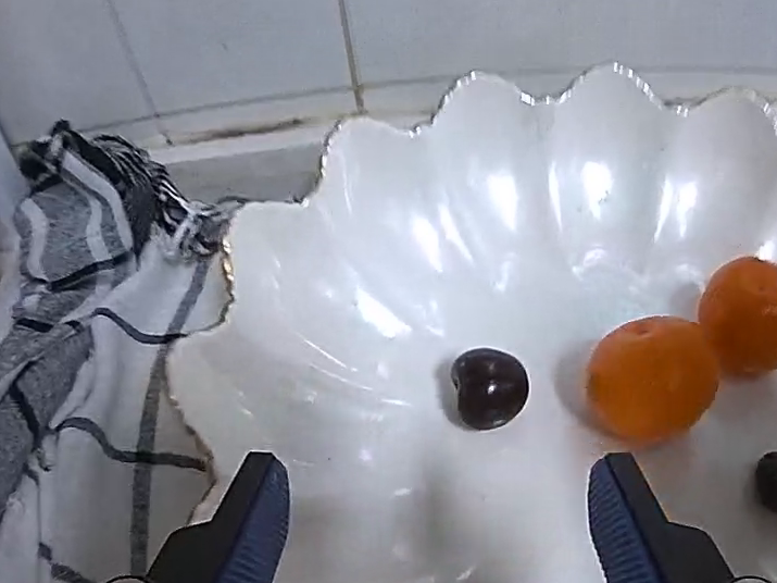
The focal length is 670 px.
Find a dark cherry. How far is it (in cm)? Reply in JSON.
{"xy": [492, 387], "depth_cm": 22.8}
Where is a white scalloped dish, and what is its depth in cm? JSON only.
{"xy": [535, 198], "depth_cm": 29.1}
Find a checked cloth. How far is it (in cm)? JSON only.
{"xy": [97, 382], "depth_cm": 25.8}
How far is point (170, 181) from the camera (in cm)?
31.9
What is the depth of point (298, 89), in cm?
31.1
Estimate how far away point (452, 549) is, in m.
0.207
